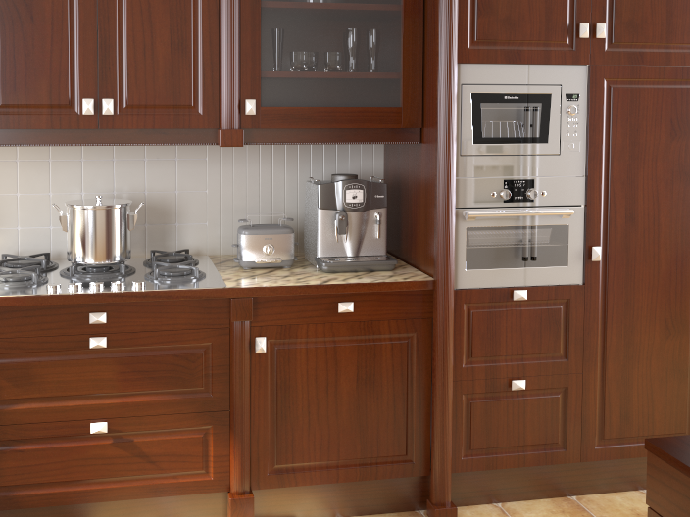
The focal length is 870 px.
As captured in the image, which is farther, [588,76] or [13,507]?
[588,76]

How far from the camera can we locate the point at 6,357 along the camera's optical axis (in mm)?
2652

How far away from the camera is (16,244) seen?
3143 mm

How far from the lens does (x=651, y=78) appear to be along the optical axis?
3.04 m

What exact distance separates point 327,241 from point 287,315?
1.15 ft

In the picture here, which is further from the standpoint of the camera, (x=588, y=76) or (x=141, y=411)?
(x=588, y=76)

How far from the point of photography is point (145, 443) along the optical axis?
9.19 feet

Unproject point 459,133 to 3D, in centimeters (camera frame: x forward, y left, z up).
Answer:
(291, -38, 42)

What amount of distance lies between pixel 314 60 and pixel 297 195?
0.68 metres

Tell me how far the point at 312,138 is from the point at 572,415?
1339 millimetres

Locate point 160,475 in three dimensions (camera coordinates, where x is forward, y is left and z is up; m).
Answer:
(2.84, 0.59, -0.69)

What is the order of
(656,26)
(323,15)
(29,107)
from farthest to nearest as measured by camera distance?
(656,26), (323,15), (29,107)

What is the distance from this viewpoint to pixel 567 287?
10.1ft

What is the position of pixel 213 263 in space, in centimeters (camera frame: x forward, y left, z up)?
(314, 48, -2)

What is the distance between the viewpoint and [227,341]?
9.23ft

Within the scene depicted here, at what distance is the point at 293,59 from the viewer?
283cm

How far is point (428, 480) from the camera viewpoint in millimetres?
3104

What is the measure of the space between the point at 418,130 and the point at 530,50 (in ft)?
1.52

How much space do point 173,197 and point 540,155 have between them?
4.43 feet

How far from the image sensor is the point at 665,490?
1594mm

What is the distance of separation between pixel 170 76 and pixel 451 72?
2.99 ft

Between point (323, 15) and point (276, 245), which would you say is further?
point (276, 245)

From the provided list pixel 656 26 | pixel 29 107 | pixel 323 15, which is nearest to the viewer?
pixel 29 107
